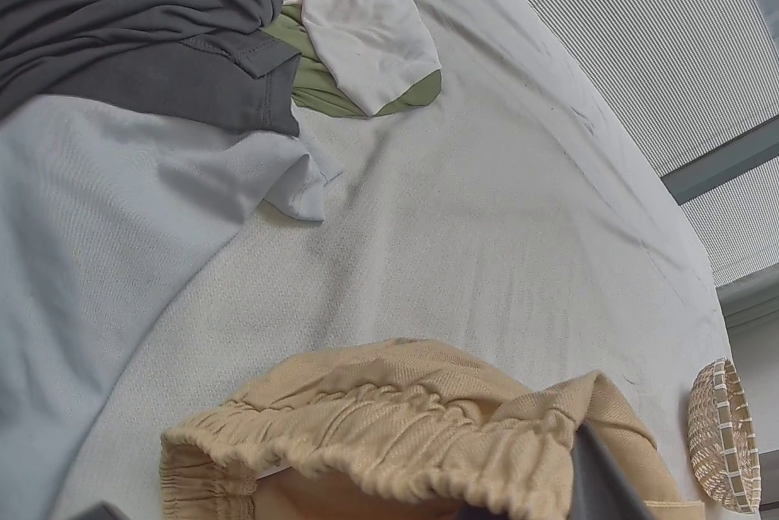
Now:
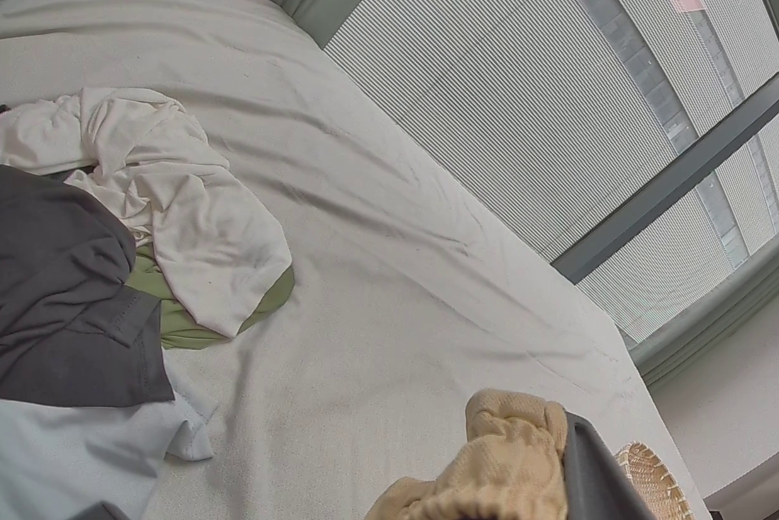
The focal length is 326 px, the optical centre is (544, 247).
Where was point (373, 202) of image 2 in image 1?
[512, 54]
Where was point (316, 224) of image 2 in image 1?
[461, 51]
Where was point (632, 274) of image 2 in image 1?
[738, 209]
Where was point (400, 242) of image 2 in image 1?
[536, 97]
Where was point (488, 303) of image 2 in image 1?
[610, 183]
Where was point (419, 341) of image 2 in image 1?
[551, 187]
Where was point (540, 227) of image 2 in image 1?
[648, 143]
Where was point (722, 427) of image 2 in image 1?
out of view
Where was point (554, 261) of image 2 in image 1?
[661, 177]
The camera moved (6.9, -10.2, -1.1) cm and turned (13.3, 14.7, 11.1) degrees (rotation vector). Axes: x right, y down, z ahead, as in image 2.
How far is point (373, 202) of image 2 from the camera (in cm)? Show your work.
Same point in image 1: (512, 54)
Lens distortion: too large to triangulate
Depth ≈ 56.3 cm
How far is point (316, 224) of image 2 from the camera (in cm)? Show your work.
Same point in image 1: (461, 51)
Lens distortion: too large to triangulate
Depth ≈ 39.8 cm
